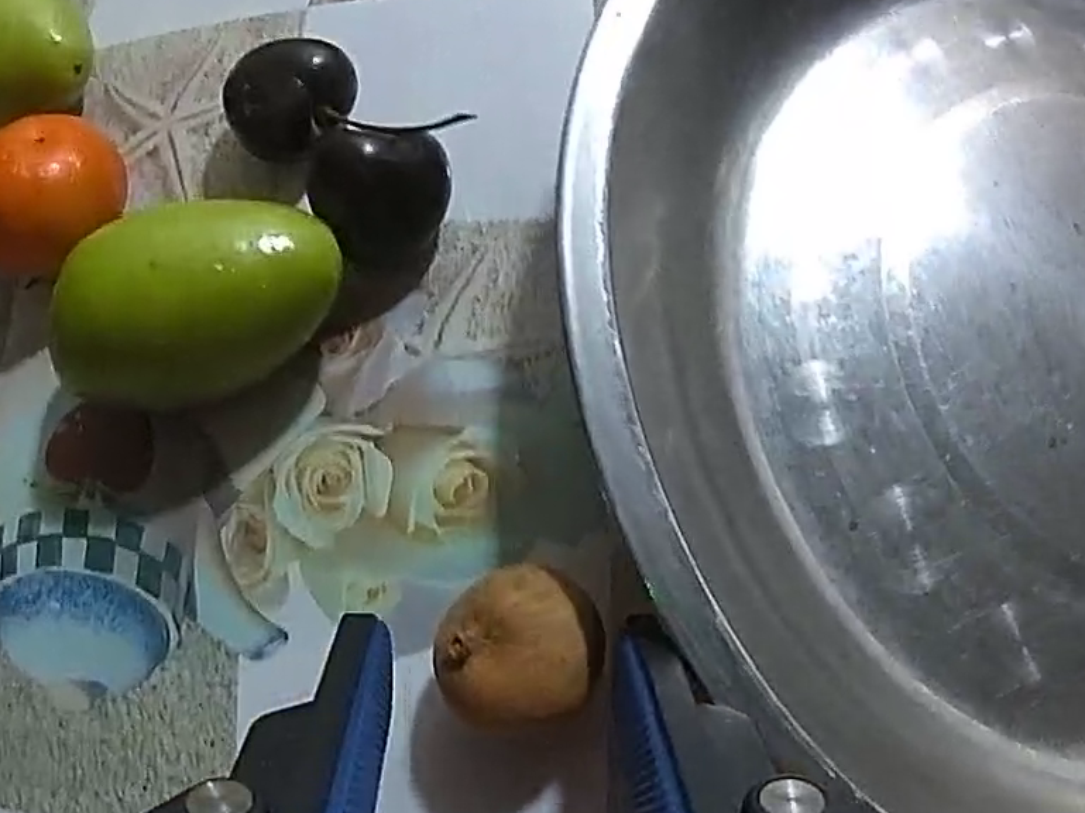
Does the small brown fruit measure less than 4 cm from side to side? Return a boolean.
true
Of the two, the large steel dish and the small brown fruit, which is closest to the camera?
the small brown fruit
